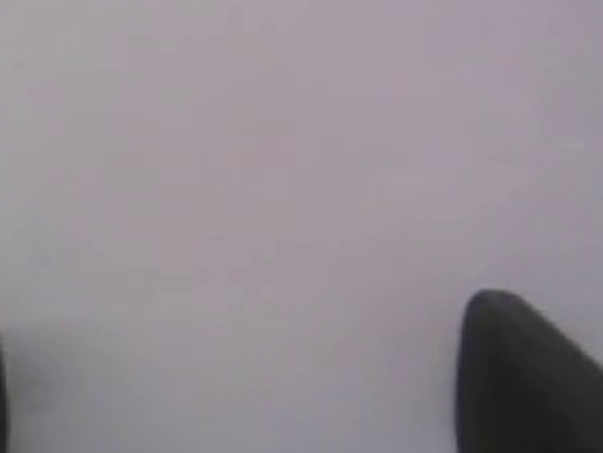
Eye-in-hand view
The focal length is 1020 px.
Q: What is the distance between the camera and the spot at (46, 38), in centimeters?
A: approximately 14.5 cm
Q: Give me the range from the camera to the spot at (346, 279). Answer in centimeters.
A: approximately 14.7 cm
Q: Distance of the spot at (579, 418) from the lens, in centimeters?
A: approximately 9.2 cm
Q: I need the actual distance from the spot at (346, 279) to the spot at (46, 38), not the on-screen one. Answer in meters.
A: approximately 0.055 m
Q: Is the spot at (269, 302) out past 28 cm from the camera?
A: nope
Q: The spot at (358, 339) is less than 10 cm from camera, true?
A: nope
